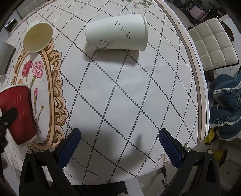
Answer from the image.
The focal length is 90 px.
Question: Estimate depth: pixel (155, 90).
1) 53 millimetres
2) 289 millimetres
3) 93 millimetres
4) 164 millimetres
Answer: 4) 164 millimetres

Question: Please identify which of pixel (93, 49) and pixel (165, 40) is nearest the camera.
1) pixel (93, 49)
2) pixel (165, 40)
Answer: 1) pixel (93, 49)

Question: Distance from camera to pixel (106, 146): does it exceed 70 millimetres?
1) Yes
2) No
Answer: 1) Yes

Question: Range to pixel (80, 145)?
1) 151 millimetres
2) 234 millimetres
3) 361 millimetres
Answer: 1) 151 millimetres

Question: Could you estimate how far pixel (158, 52) is from the camera?
1) 163 millimetres
2) 105 millimetres
Answer: 1) 163 millimetres

Question: What's the z-distance of pixel (68, 103) from the camera?
1) 32 millimetres
2) 146 millimetres
3) 68 millimetres
Answer: 2) 146 millimetres

Question: need distance pixel (158, 52) to pixel (155, 90)
1) 45 millimetres
2) 83 millimetres
Answer: 2) 83 millimetres

